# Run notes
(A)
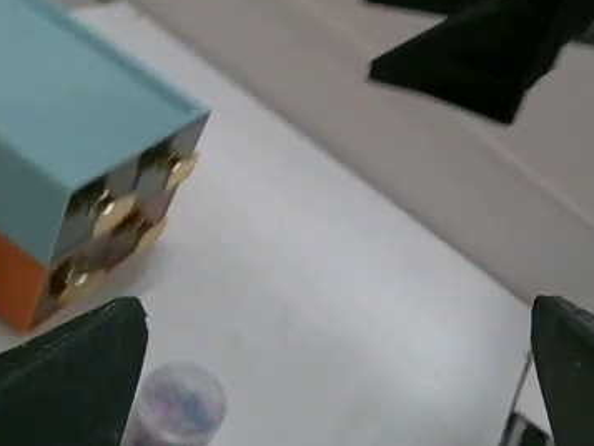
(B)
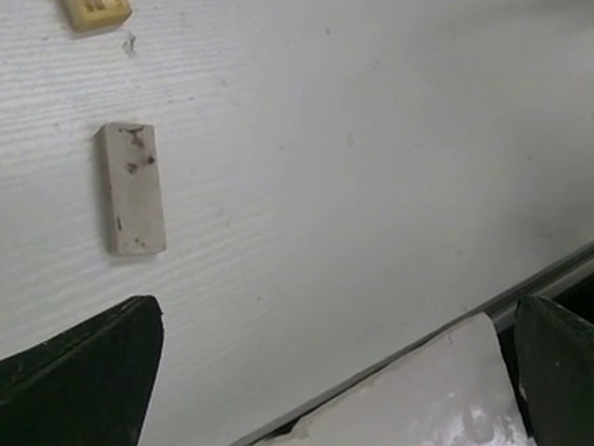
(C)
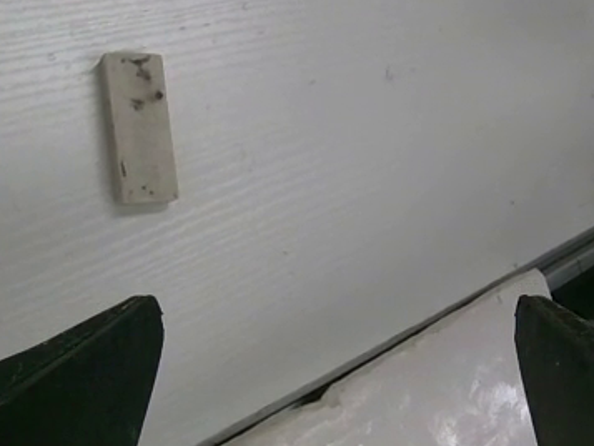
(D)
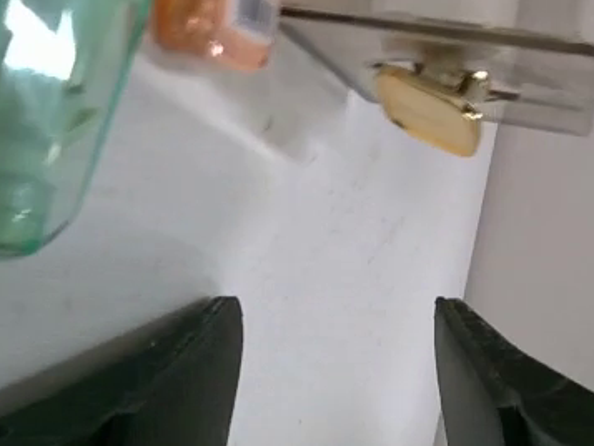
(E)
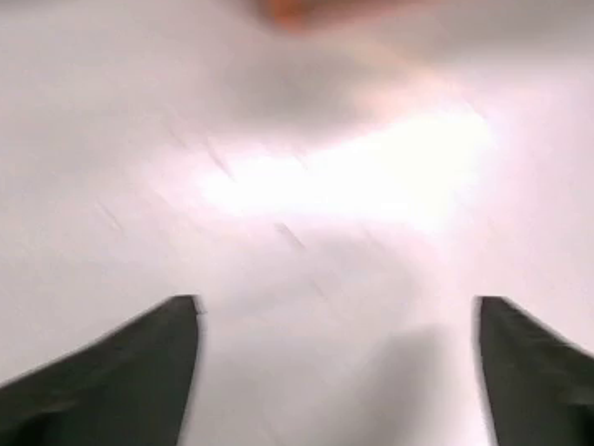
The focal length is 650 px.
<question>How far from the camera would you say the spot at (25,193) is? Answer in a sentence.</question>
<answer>Its depth is about 6.4 in.</answer>
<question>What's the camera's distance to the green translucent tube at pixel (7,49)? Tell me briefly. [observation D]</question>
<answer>Maybe 3.1 in.</answer>
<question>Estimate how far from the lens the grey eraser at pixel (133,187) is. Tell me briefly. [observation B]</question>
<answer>Roughly 10.8 in.</answer>
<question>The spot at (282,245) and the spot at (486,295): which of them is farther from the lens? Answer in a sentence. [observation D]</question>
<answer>My answer is the spot at (486,295).</answer>
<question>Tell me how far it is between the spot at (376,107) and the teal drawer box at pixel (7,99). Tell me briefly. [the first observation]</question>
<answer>Approximately 19.0 in.</answer>
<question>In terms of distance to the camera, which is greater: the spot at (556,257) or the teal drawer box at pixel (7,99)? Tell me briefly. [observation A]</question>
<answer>Probably the spot at (556,257).</answer>
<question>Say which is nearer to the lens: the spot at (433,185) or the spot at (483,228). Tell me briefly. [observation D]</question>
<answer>The spot at (433,185), I think.</answer>
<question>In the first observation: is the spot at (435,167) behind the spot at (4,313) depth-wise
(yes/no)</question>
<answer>Yes</answer>
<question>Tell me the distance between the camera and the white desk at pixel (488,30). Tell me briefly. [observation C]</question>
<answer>Depth: 13.3 in.</answer>
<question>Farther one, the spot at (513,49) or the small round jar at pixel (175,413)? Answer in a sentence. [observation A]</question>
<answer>The small round jar at pixel (175,413) is the more distant one.</answer>
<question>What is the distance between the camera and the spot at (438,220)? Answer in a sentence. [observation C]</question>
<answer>Its depth is about 12.4 in.</answer>
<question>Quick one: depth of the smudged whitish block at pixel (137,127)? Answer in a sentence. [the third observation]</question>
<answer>Its depth is about 9.4 in.</answer>
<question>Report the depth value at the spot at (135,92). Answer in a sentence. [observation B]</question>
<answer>I'd estimate 11.5 in.</answer>
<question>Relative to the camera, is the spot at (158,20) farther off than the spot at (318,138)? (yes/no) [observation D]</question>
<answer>No</answer>
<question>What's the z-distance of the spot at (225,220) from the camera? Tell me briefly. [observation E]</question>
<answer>6.7 in, roughly.</answer>
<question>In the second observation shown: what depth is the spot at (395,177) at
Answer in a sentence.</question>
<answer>It's roughly 14.3 in from the lens.</answer>
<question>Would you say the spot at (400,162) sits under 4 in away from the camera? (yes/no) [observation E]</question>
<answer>No</answer>
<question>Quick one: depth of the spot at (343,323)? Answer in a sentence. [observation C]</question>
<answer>It's roughly 11.3 in from the lens.</answer>
